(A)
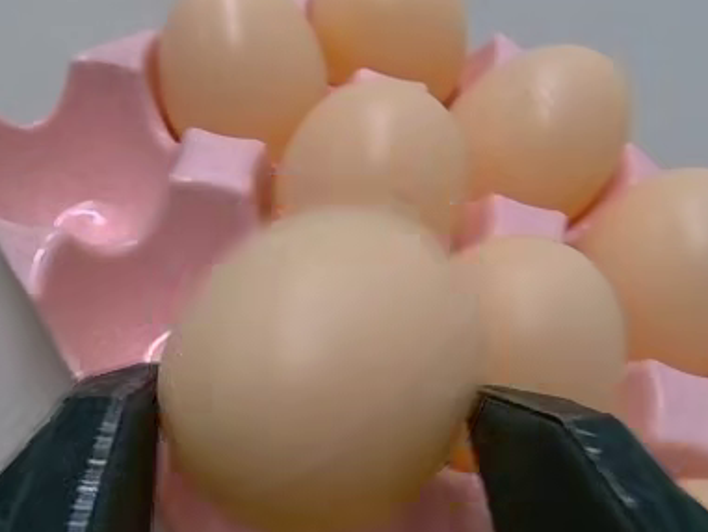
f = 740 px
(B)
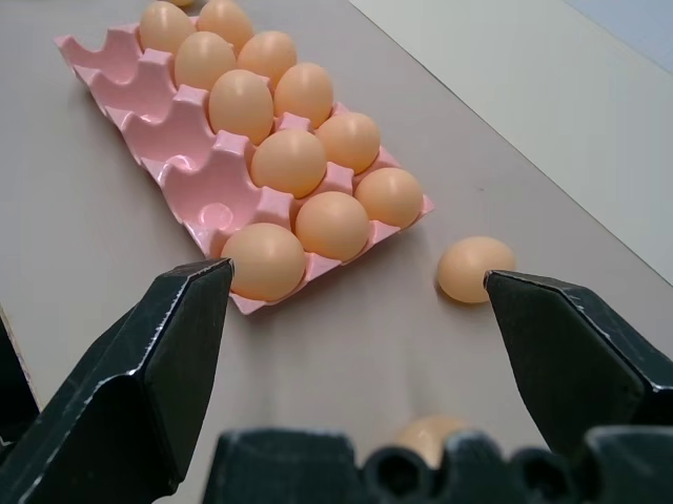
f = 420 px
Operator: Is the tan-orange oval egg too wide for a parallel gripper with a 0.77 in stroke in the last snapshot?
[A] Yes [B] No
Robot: A
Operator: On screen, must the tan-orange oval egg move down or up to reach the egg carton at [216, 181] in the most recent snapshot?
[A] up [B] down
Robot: B
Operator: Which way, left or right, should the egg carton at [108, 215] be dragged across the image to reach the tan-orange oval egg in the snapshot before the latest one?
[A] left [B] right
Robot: B
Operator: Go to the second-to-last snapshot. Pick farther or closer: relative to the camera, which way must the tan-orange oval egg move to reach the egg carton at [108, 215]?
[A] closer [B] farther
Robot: B
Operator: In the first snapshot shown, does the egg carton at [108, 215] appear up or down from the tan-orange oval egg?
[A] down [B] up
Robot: B
